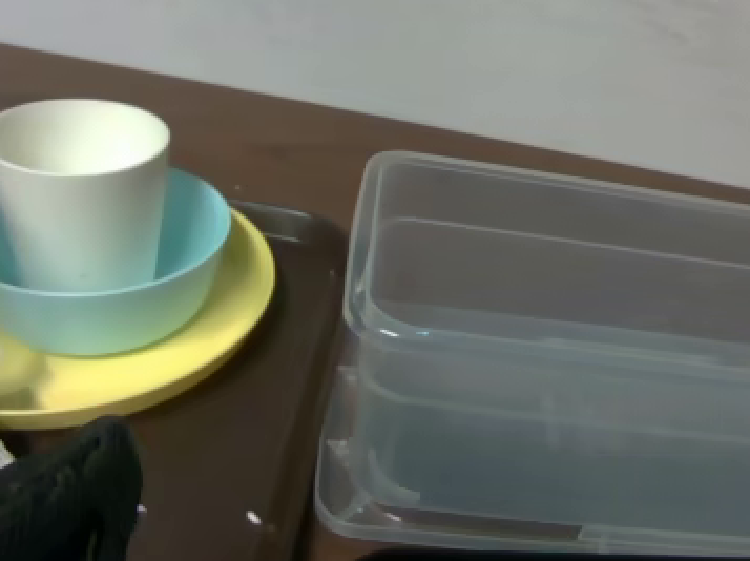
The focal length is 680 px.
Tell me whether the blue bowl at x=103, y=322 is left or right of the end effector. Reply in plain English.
Confirmed: left.
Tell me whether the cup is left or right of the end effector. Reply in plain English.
Confirmed: left.
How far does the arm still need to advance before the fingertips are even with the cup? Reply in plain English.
228 millimeters more.
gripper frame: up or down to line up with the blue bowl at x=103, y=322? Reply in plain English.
You'd move down.
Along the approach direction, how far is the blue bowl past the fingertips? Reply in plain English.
174 millimeters more.
